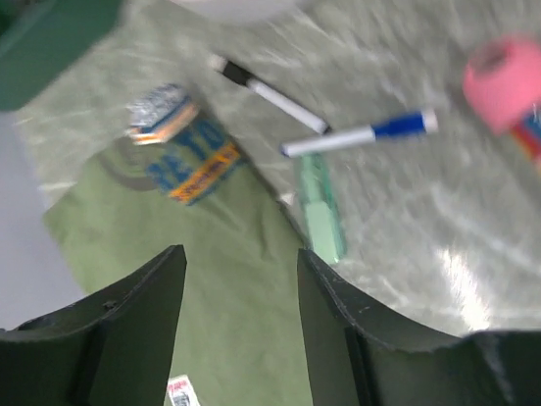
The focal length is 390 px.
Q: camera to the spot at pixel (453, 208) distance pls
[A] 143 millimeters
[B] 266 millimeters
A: [B]
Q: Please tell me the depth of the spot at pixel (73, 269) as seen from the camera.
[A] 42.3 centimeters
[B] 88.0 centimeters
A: [A]
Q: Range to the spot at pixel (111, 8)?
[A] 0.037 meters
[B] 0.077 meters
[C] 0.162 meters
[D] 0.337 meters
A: [D]
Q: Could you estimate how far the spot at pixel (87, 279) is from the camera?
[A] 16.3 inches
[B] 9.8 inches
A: [A]
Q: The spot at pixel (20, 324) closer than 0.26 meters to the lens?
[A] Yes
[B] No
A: [B]
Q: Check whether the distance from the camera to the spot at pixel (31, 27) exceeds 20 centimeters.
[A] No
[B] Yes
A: [B]
